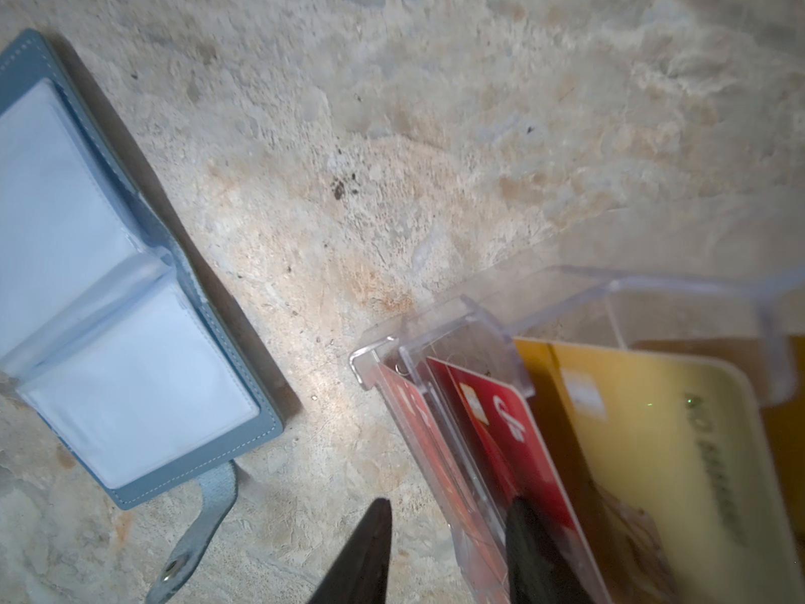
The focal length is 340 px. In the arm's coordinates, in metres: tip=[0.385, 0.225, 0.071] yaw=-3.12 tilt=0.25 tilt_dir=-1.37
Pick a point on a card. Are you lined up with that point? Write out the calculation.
Card: at (662, 413)
Spot straight below the gripper: (444, 420)
Gap right in the image ≈ 0.035 m
Gap up in the image ≈ 0.047 m
Image right, in the arm's axes = (cos(yaw), sin(yaw)) = (cos(-3.12), sin(-3.12)) = (-1.000, -0.022)
Image up, in the arm's axes = (-sin(yaw), cos(yaw)) = (0.022, -1.000)
Move = gap right · image right + gap up · image up = 0.035 · (-1.000, -0.022) + 0.047 · (0.022, -1.000) = (-0.034, -0.048) m
Goal = tip + move = (0.385, 0.225) + (-0.034, -0.048) = (0.351, 0.177) m
Length of the move = √((-0.034)² + (-0.048)²) = 0.059 m
Lined up (within 0.02 m)? 0.059 ≥ 0.02, so no
